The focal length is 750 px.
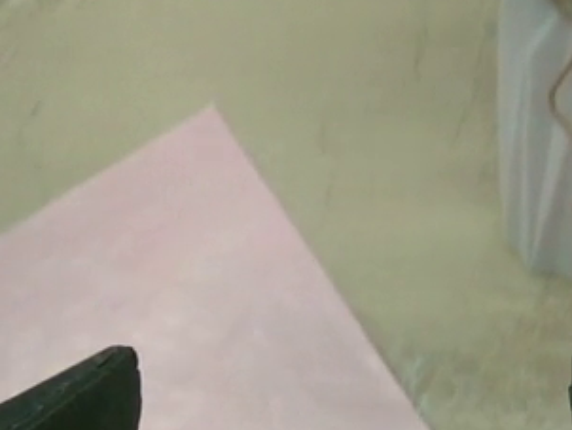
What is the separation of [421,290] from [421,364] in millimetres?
45

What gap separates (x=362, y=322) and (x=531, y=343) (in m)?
0.097

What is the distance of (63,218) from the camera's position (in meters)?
0.519

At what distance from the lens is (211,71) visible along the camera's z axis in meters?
0.546

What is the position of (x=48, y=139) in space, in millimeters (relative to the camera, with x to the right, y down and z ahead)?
(-168, -53, 555)

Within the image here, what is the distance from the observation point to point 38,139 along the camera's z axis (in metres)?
0.557

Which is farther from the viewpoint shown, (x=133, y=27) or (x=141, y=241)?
(x=133, y=27)

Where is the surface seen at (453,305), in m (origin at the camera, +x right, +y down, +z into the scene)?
(0.097, 0.052, 0.421)

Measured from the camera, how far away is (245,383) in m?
0.431

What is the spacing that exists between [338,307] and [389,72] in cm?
17.0

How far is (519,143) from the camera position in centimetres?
31.6

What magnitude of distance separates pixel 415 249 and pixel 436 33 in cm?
16.2

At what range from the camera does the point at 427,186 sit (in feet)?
1.511

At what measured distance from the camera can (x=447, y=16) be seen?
20.27 inches

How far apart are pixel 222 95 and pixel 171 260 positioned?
12.6cm

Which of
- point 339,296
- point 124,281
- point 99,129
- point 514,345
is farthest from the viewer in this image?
point 99,129

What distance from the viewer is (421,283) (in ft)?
1.419

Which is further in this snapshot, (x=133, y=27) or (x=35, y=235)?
(x=133, y=27)

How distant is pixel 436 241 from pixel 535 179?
0.394 ft

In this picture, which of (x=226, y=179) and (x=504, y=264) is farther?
(x=226, y=179)

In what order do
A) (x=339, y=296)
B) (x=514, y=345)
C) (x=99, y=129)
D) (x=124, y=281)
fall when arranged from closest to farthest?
(x=514, y=345)
(x=339, y=296)
(x=124, y=281)
(x=99, y=129)

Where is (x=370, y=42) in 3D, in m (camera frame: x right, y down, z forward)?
(0.059, -0.118, 0.522)

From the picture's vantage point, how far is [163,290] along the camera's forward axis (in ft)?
1.552
